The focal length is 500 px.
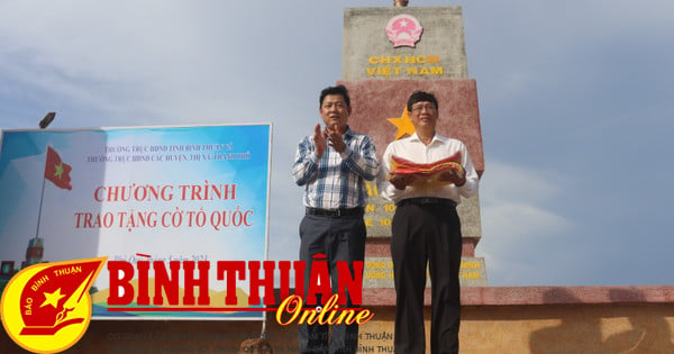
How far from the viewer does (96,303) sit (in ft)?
13.4

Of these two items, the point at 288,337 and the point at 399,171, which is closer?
the point at 399,171

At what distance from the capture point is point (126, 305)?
4062mm

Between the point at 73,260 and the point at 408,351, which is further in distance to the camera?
the point at 73,260

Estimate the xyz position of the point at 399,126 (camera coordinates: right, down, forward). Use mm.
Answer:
(789, -640, 6359)

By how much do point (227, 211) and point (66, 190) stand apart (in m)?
1.57

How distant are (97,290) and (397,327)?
2.71 meters

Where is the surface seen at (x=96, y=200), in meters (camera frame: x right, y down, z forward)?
(-2.16, 0.21, 4.51)

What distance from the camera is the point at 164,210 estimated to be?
14.3 feet

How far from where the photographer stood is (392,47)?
7.09 meters

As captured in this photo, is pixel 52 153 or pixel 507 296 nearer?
pixel 507 296

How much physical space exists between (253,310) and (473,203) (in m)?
3.28

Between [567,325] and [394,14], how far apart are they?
502 cm

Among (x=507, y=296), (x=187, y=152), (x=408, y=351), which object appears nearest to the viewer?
(x=408, y=351)

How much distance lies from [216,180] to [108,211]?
1014 millimetres

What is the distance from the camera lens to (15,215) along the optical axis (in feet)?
15.0

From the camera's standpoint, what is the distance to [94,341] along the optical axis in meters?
4.06

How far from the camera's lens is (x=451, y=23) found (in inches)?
283

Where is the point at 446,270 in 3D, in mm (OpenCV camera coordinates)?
(595, 507, 2730)

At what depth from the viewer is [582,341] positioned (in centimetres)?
375

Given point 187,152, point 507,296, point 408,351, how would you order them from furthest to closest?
point 187,152 → point 507,296 → point 408,351

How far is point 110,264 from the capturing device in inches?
168

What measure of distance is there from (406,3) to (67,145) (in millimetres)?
5131
